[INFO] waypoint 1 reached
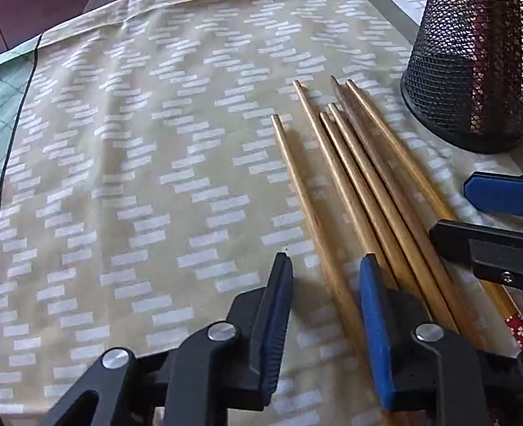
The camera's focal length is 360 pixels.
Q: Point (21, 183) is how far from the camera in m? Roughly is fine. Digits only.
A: 0.16
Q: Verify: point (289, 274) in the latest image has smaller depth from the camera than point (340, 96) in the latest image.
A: yes
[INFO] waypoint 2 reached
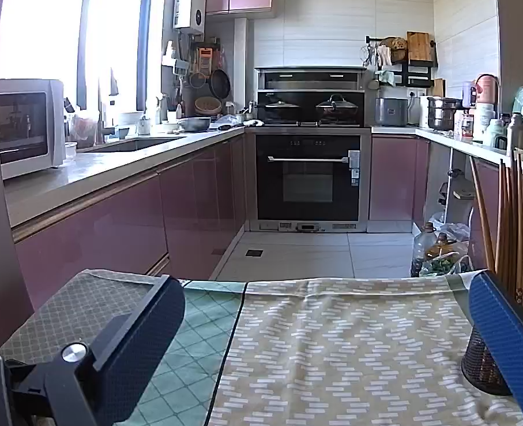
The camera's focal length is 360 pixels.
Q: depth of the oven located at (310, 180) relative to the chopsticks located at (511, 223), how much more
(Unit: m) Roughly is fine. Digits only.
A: 2.30
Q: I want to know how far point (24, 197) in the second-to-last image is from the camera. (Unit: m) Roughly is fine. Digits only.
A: 0.16
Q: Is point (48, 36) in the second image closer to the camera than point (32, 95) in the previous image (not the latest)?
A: no
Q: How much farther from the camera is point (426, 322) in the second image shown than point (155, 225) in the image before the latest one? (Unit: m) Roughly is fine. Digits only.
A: 0.22
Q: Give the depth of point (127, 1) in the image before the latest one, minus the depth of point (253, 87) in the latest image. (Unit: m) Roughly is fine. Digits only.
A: -2.71
